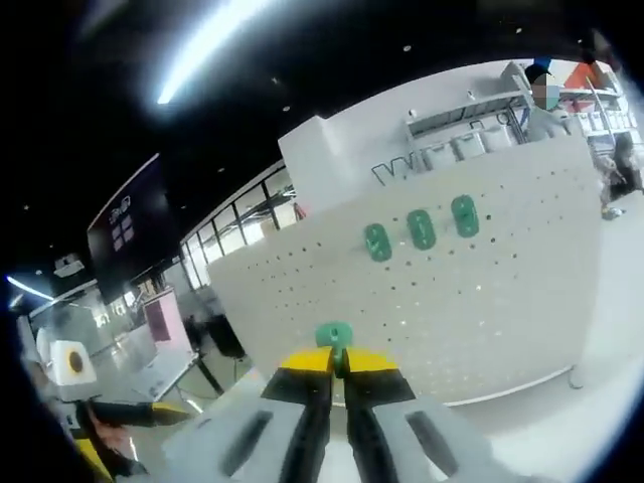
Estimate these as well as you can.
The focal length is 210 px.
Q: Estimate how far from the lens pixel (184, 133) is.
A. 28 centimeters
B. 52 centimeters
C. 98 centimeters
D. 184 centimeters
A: D
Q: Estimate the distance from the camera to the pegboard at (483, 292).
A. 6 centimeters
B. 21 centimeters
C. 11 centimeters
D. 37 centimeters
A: B
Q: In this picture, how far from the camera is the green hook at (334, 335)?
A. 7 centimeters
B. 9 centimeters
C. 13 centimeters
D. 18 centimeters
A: C
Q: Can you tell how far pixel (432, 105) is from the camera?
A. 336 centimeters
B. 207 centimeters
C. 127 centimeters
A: B
